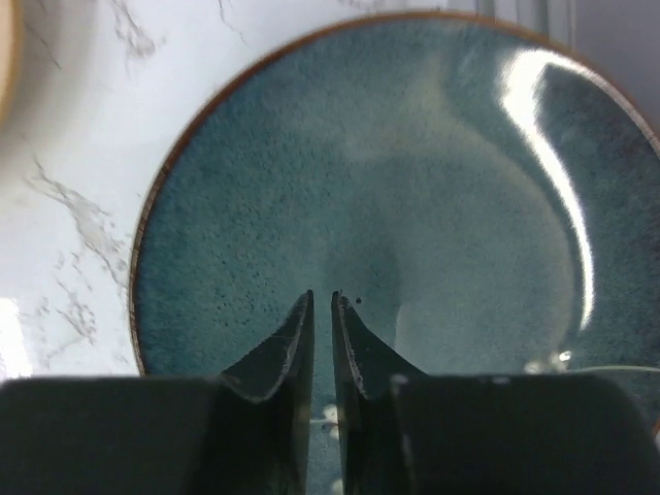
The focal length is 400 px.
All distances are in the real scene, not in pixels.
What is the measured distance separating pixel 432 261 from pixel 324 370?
66 millimetres

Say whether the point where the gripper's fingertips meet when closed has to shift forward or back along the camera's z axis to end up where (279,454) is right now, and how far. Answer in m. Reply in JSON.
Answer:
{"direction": "back", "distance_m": 0.082}

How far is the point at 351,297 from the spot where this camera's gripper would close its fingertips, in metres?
0.026

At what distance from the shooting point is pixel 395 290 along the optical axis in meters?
0.172

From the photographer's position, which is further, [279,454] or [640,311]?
[640,311]

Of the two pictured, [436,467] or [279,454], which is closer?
[436,467]

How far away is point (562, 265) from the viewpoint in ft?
0.562

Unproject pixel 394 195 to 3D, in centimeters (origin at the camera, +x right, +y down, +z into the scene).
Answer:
(2.7, -2.2, 16.7)

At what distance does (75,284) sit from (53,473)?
17.4 cm

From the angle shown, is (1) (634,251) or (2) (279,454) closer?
(2) (279,454)

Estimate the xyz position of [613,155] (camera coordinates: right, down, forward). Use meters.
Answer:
(0.111, -0.036, 0.155)

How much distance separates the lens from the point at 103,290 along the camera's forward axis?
0.179 meters

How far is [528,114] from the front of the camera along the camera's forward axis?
157 millimetres

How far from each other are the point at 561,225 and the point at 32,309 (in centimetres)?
23.5

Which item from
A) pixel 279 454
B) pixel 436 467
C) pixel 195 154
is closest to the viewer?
pixel 436 467

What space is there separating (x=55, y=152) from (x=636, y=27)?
0.242 m

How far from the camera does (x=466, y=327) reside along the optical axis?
17.4 cm

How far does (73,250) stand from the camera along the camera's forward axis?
0.579ft

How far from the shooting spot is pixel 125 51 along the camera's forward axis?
16.6 cm

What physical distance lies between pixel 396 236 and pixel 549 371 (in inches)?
3.59

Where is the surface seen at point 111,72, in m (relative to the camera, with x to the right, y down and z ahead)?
(-0.090, -0.073, 0.167)

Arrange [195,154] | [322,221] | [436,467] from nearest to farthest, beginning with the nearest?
[436,467] → [195,154] → [322,221]

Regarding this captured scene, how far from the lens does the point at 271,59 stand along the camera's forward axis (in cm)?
15.0

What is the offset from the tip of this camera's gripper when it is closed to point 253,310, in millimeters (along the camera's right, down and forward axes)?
(-30, 6, 23)

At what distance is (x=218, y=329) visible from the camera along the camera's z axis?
0.168m

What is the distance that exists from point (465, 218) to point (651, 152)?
0.071 meters

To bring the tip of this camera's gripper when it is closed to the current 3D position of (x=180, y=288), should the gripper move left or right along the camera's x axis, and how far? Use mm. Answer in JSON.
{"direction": "left", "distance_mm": 55}
